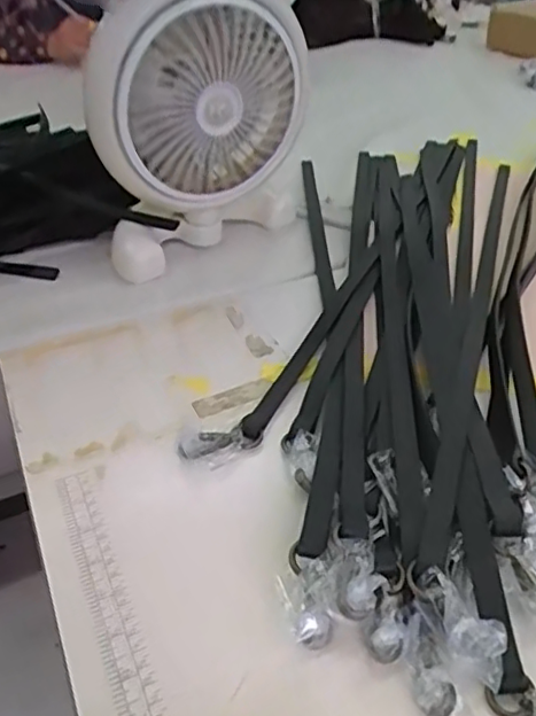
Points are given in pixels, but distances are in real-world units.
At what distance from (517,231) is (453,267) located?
0.125 meters

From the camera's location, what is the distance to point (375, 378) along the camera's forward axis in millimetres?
523

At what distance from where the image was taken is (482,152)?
965mm

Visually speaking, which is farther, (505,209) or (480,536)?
(505,209)

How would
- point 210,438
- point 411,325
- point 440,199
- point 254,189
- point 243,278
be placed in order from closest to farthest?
point 210,438
point 411,325
point 243,278
point 254,189
point 440,199

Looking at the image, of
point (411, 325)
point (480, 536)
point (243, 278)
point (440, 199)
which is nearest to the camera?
point (480, 536)

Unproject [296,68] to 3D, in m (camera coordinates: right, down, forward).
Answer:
(0.029, -0.288, 0.678)

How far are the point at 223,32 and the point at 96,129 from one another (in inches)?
6.12

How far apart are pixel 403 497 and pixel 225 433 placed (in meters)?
0.131

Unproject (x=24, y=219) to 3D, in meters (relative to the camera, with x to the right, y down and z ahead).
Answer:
(-0.260, -0.148, 0.733)

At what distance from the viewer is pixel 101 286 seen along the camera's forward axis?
664 mm

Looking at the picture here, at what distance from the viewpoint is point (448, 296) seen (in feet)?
2.003

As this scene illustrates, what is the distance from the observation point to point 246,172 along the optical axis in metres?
0.722

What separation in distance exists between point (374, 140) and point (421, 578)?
81.0cm

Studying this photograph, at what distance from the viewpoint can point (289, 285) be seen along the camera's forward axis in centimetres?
64.2

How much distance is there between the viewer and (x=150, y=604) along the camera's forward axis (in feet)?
1.232

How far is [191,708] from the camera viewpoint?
32.8 centimetres

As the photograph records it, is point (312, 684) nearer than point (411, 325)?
Yes

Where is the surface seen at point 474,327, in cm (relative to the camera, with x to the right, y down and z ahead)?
(17.0, -2.5, 55.9)

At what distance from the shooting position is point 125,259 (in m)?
0.679

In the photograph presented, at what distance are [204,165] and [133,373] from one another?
0.832ft

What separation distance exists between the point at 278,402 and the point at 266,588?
6.53 inches

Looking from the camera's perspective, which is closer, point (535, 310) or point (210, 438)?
point (210, 438)
